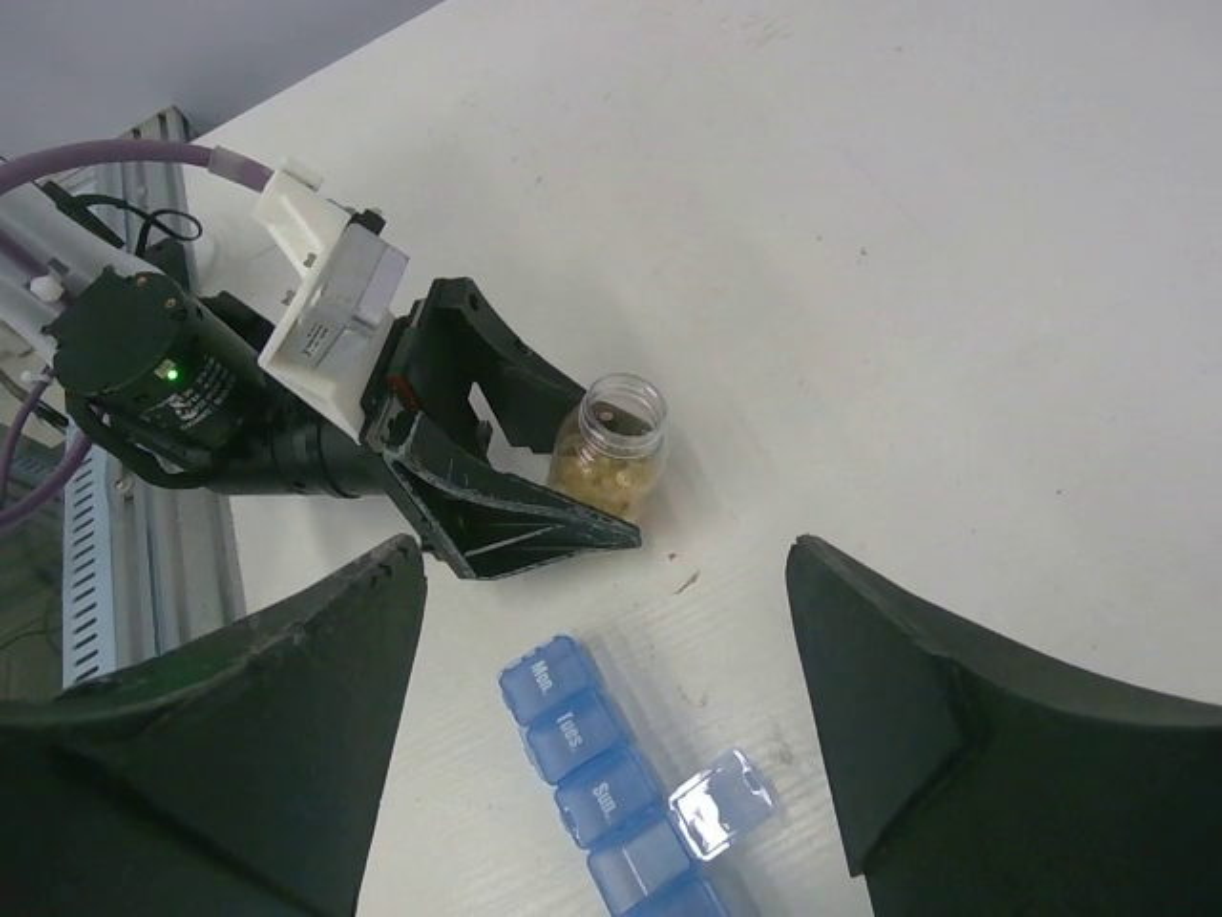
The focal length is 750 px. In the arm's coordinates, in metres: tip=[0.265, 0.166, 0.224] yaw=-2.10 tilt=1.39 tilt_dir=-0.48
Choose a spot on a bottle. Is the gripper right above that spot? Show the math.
Bottle: pixel (608, 459)
Going straight down, the gripper lands at: (737, 725)
Gap right in the picture ~ -0.036 m
Gap up in the picture ~ 0.096 m
Picture right, in the arm's axes = (cos(yaw), sin(yaw)) = (cos(-2.10), sin(-2.10)) = (-0.505, -0.863)
Picture up, in the arm's axes = (-sin(yaw), cos(yaw)) = (0.863, -0.505)
Move = gap right * picture right + gap up * picture up = -0.036 * (-0.505, -0.863) + 0.096 * (0.863, -0.505) = (0.101, -0.017) m
Target = tip + move = (0.265, 0.166) + (0.101, -0.017) = (0.366, 0.149) m
Length of the move = sqrt(0.101**2 + (-0.017)**2) = 0.102 m
Lined up (within 0.02 m)? 0.102 >= 0.02, so no
